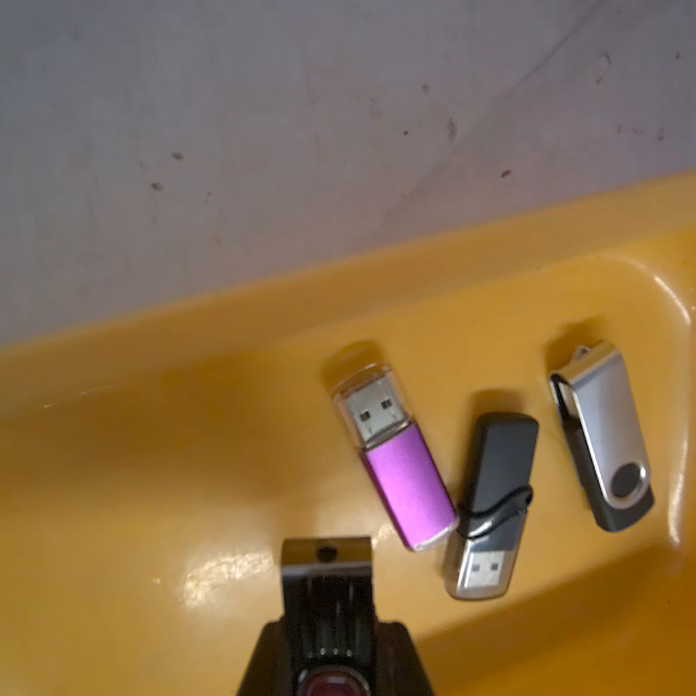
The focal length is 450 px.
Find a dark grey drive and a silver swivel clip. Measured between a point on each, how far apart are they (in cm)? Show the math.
Dark grey drive: at (491, 505), depth ≈ 12.6 cm
Silver swivel clip: at (604, 443), depth ≈ 12.7 cm
Offset in the image plane ≈ 3.6 cm
Depth offset = 12.7 - 12.6 = 0.1 cm
Distance = √(offset in the image plane² + depth offset²) = √(3.6² + 0.1²) = 3.6 cm
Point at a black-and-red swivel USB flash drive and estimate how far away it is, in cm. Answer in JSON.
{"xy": [327, 575], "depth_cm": 7.8}
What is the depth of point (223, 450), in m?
0.113
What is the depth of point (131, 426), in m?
0.106
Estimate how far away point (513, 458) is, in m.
0.123
